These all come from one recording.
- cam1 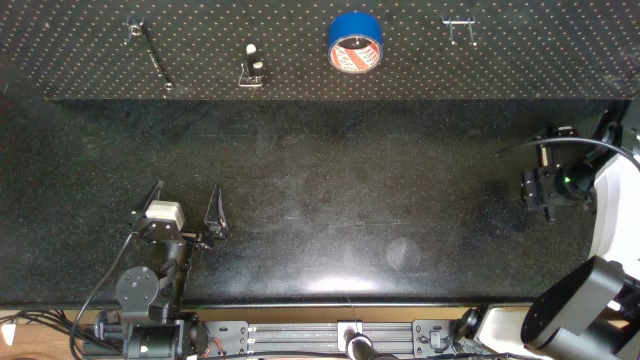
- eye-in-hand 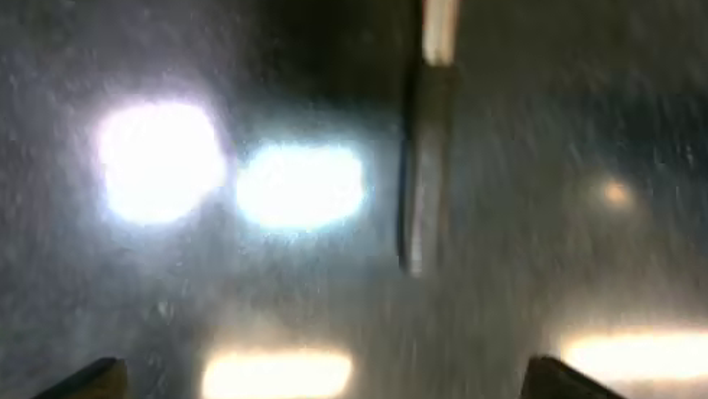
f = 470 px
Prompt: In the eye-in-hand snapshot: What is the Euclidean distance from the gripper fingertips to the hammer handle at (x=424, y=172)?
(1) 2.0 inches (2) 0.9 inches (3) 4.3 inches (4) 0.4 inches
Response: (3)

